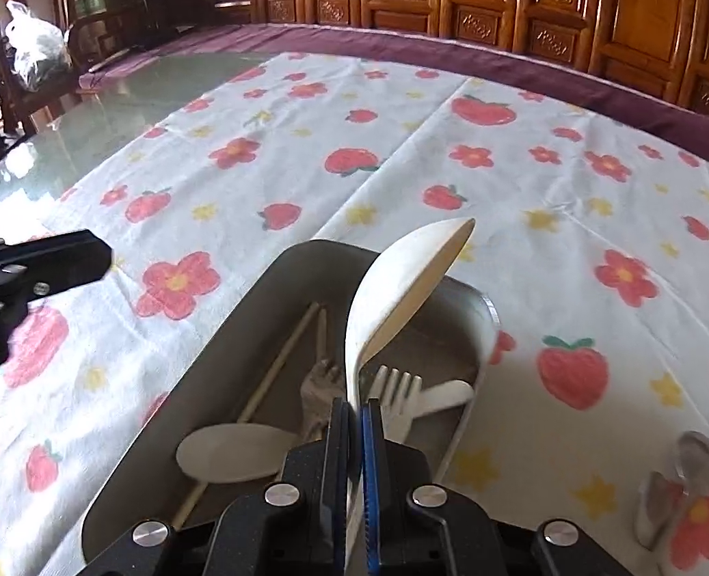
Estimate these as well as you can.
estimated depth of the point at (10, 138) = 93.2 cm
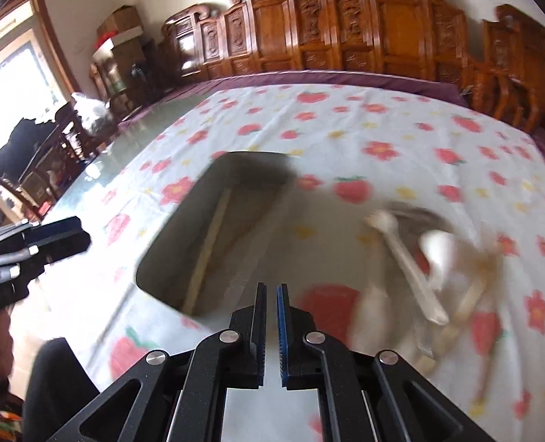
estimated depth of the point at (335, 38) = 90.5 cm
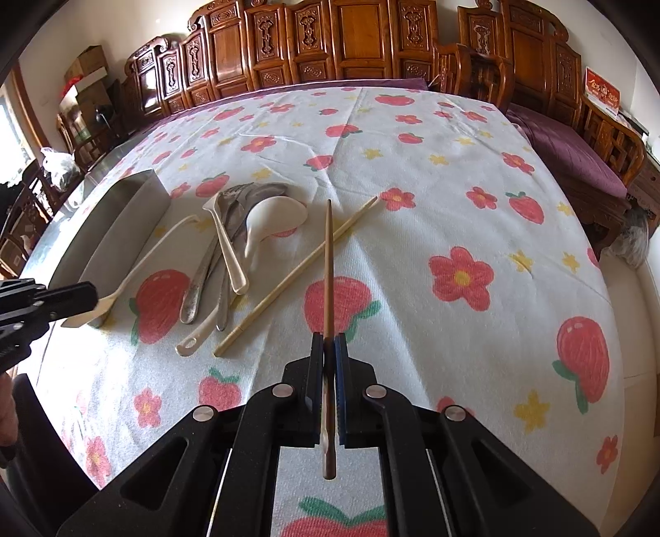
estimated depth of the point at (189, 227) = 24.9 cm
